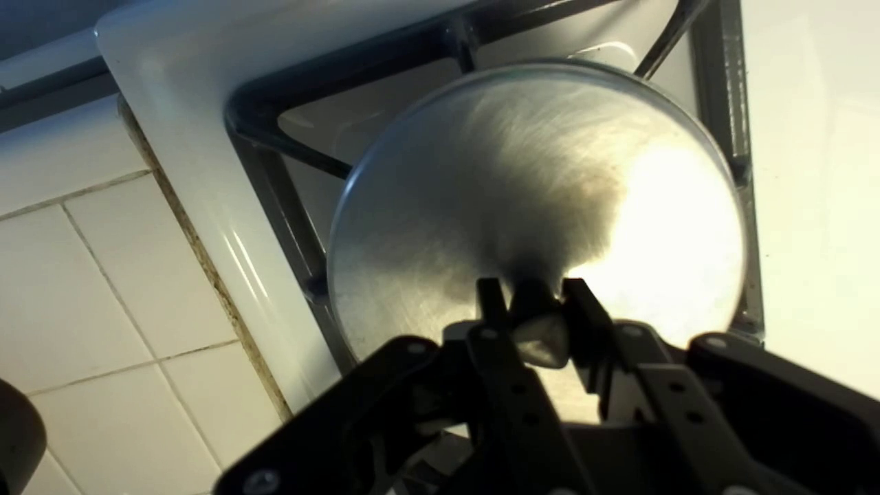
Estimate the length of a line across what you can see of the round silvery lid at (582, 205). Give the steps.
Real size ~ 14.4 cm
Endpoints: (336, 215), (736, 199)
Size in the image = sqrt((736 - 336)**2 + (215 - 199)**2) = 400 px
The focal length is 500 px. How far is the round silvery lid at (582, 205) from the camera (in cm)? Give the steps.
Depth = focal length * real size / size in the image = 500 * 14.4 / 400 = 18.0 cm
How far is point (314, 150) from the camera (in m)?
0.253
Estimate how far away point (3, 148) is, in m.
0.276
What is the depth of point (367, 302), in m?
0.200
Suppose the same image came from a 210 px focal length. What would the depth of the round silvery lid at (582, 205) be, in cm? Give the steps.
Depth = focal length * real size / size in the image = 210 * 14.4 / 400 = 7.6 cm
